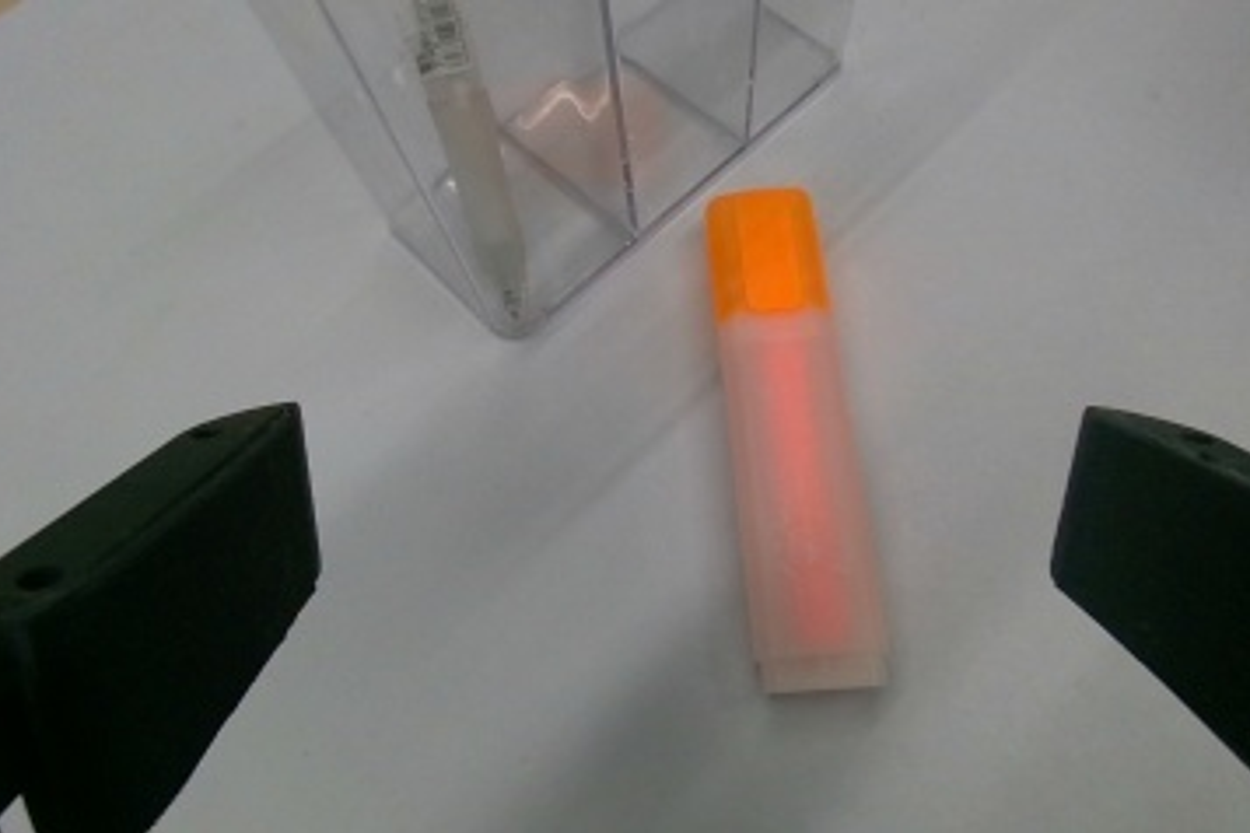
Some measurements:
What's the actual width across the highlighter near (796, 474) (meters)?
Around 0.026 m, I'd say.
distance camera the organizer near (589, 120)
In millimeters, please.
About 152 mm.
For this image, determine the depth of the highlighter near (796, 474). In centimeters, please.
Close to 15.7 cm.
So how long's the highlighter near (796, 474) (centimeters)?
11.3 cm end to end.
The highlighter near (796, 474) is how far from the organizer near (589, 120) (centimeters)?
Roughly 8.3 cm in a straight line.
